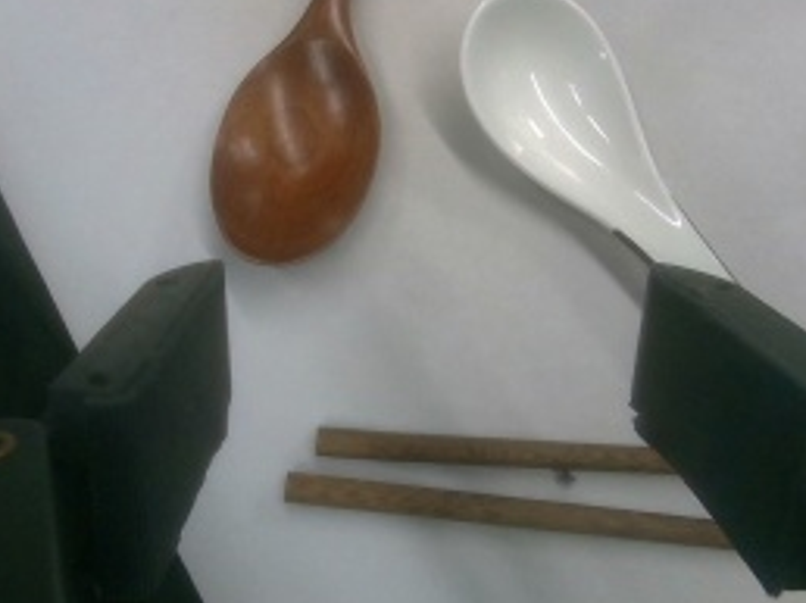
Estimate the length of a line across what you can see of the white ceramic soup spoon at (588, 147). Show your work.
Real size ≈ 3.3 cm
Endpoints: (531, 178), (639, 121)
Size in pixels = sqrt((639 - 531)^2 + (178 - 121)^2) = 122 px
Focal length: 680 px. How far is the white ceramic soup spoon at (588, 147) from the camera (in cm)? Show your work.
Depth = focal length * real size / size in pixels = 680 * 3.3 / 122 = 18.4 cm
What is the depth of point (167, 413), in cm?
7.5
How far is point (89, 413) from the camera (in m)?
0.065
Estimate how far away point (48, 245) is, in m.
0.177
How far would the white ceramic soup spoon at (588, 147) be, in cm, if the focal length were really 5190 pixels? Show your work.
Depth = focal length * real size / size in pixels = 5190 * 3.3 / 122 = 140.4 cm
